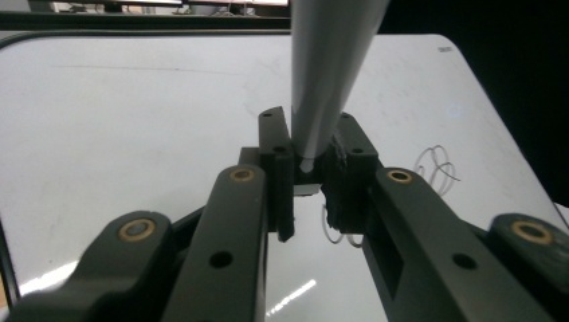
| more distant: the looped lines at <436, 167> or the grey marker pen at <332, 74> | The looped lines |
| pixel <14, 139> depth (from camera) | 11 centimetres |
| far object pixel <150, 105> vs pixel <429, 189> | Pixel <150, 105> |
| camera range to pixel <253, 71> | 17 centimetres |
